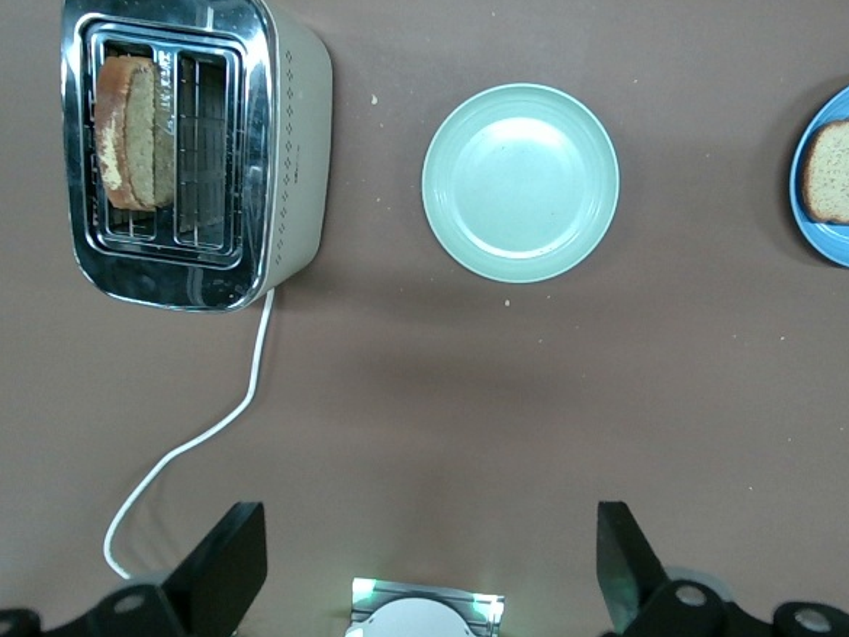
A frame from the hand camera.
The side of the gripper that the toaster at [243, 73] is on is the left.
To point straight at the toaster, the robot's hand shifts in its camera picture up.
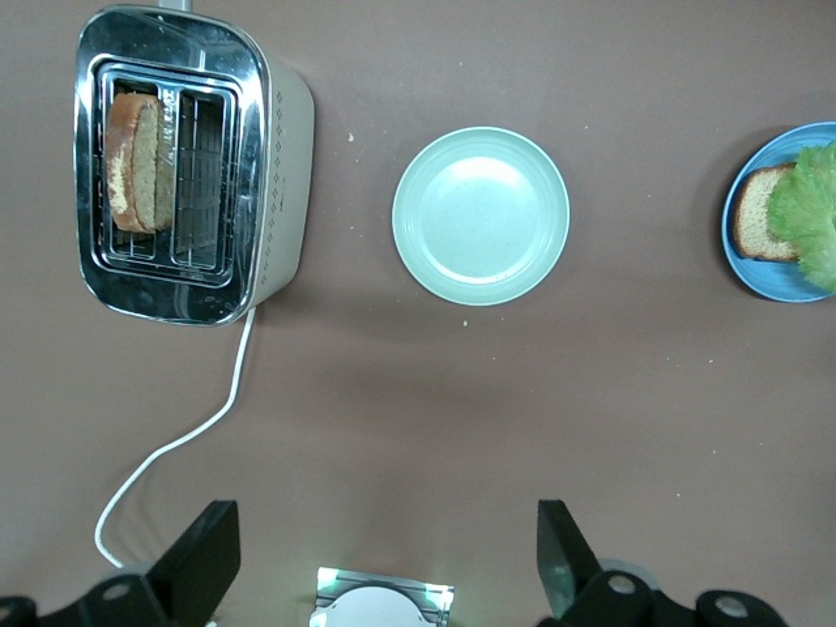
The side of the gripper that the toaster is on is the left.
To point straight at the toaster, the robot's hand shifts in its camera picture up.
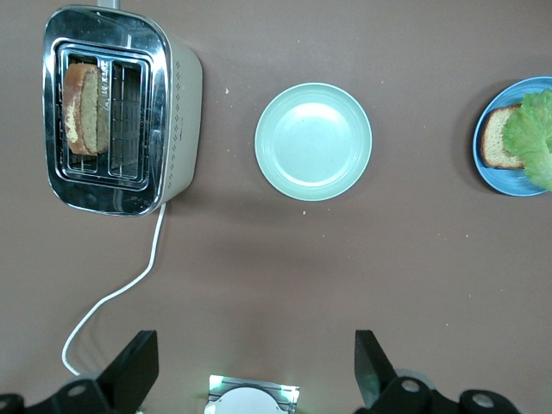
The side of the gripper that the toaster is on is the left.
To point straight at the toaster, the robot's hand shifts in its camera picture up.
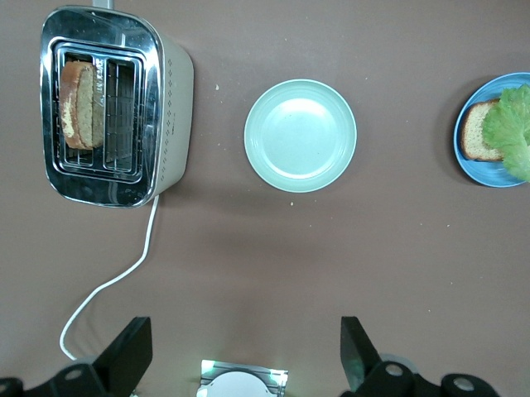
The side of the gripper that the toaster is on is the left.
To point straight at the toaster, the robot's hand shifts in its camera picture up.
